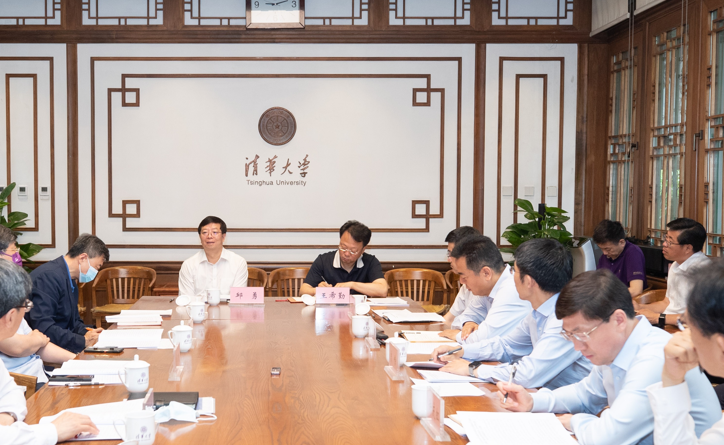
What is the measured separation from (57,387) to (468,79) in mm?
5473

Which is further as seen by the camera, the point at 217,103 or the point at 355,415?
the point at 217,103

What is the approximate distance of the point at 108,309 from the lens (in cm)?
552

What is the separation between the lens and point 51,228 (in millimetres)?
7365

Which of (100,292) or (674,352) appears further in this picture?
(100,292)

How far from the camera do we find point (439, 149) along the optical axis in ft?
25.4

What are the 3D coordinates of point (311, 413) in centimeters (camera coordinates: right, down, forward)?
(-16, 60, 269)

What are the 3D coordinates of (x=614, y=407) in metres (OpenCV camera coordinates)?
(0.66, 0.49, 2.31)

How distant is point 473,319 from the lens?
15.3 ft

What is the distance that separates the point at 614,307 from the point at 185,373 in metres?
1.60

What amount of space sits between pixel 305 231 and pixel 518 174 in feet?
6.41

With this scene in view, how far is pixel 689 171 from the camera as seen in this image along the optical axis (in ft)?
20.3

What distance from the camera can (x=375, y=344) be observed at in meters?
3.97

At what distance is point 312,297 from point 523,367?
251cm

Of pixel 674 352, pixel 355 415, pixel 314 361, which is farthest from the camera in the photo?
pixel 314 361

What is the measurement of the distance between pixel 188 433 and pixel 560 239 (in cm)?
538

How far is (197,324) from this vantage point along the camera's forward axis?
176 inches

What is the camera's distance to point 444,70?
7679 mm

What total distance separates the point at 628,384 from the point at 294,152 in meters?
5.50

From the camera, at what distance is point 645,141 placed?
6.97 metres

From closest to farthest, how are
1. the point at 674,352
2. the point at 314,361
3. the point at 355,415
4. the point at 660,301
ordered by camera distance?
the point at 674,352 < the point at 355,415 < the point at 314,361 < the point at 660,301

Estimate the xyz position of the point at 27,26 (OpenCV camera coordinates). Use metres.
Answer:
(-2.90, -1.71, 7.24)

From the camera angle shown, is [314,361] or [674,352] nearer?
[674,352]
